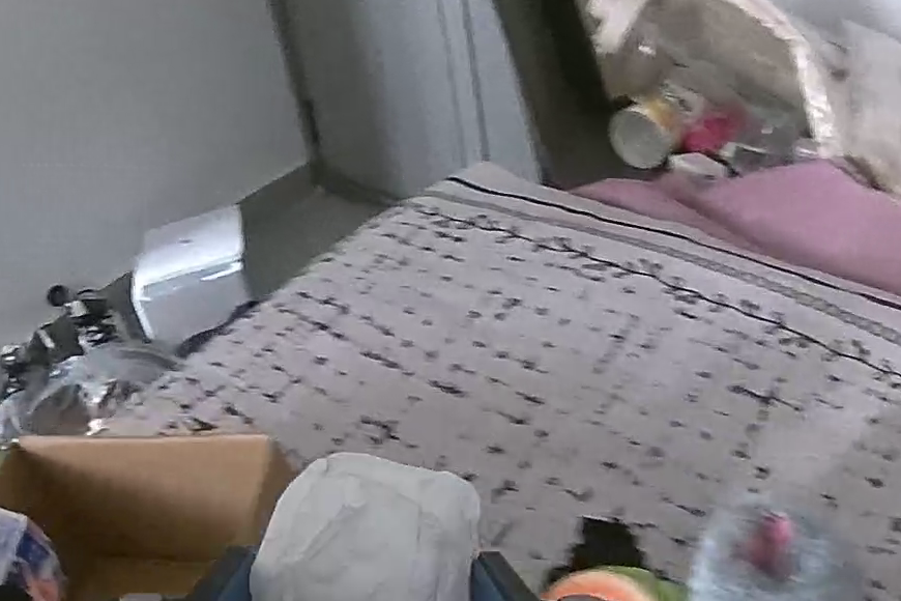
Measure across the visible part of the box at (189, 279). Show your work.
Actual size ~ 20.6 cm
Edges: (132, 297), (243, 263)
Size in pixels = sqrt((243 - 132)**2 + (297 - 263)**2) = 116 px
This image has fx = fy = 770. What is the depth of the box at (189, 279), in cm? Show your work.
Distance = focal length * actual size / size in pixels = 770 * 20.6 / 116 = 136.7 cm
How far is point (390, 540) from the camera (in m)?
0.129
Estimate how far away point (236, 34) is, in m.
1.460
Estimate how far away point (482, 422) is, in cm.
44.5
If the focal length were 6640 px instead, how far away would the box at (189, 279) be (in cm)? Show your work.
Distance = focal length * actual size / size in pixels = 6640 * 20.6 / 116 = 1179.2 cm
